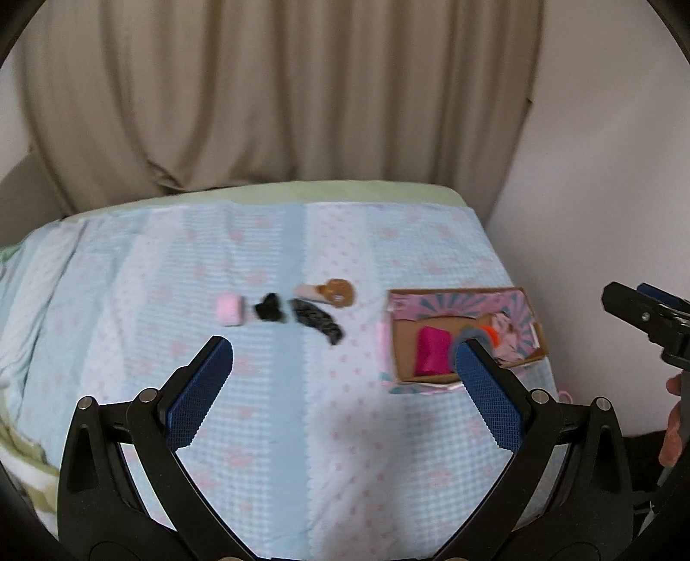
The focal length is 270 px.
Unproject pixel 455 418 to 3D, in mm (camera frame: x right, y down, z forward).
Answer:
(211, 282, 410)

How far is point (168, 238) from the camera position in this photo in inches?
27.84

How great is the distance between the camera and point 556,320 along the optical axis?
1.898 ft

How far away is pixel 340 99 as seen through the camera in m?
0.745

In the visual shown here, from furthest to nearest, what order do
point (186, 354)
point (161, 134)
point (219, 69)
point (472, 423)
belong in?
point (161, 134) → point (219, 69) → point (186, 354) → point (472, 423)

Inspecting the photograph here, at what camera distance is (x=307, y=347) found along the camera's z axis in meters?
0.519

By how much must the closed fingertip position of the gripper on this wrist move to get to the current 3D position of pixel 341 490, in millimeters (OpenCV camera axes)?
(-3, 338, 201)

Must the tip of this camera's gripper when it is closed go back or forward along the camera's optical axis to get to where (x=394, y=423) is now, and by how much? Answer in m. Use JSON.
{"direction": "forward", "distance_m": 0.285}

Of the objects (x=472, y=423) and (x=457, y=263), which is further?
(x=457, y=263)

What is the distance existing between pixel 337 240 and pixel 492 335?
46.0 centimetres

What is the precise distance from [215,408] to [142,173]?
935 millimetres

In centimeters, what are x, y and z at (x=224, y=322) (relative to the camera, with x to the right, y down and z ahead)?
(-25.8, 11.6, 52.7)

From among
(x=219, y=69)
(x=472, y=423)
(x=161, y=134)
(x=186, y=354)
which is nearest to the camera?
(x=472, y=423)

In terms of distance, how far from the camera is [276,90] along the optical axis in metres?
0.685

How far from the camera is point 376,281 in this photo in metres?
0.632

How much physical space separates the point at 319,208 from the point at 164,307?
0.533 meters

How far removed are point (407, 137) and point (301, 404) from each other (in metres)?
0.880

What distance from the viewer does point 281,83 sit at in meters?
0.678

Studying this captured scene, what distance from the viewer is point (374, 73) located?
662 mm

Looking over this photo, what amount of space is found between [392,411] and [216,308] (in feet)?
1.452

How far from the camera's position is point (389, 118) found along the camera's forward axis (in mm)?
787

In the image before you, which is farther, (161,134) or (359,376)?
(161,134)

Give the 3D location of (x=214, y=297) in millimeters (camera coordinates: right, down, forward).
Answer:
(-311, 70, 583)

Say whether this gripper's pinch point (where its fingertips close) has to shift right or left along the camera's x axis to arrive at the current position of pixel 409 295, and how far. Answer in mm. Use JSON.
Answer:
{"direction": "right", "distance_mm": 128}

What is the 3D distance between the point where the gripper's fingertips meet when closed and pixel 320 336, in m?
0.420

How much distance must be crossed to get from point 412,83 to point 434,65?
0.104m

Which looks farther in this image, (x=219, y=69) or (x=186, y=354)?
(x=219, y=69)
